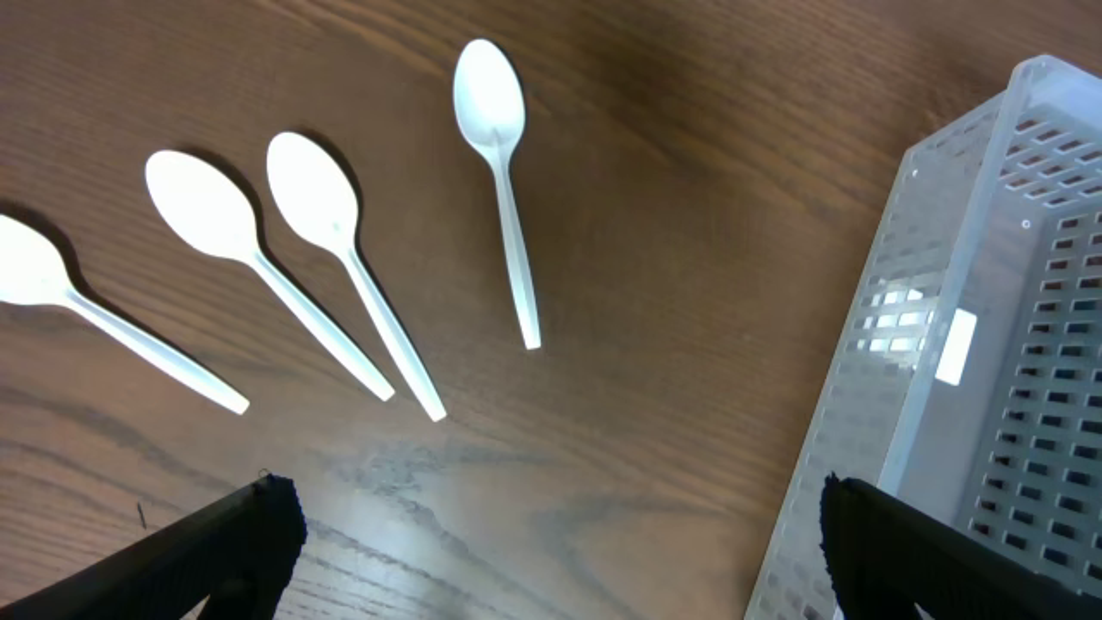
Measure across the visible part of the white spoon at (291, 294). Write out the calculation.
True span ≈ 17.2 cm
Edges: (152, 155), (391, 394)
Span in pixels = sqrt((391 - 152)^2 + (394 - 155)^2) = 338 px
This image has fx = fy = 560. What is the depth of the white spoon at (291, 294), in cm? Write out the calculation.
Depth = focal length * true span / span in pixels = 560 * 17.2 / 338 = 28.5 cm
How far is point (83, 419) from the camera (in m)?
0.28
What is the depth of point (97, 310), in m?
0.28
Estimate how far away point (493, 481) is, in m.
0.30
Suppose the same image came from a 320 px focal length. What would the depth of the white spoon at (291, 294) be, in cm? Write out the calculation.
Depth = focal length * true span / span in pixels = 320 * 17.2 / 338 = 16.3 cm
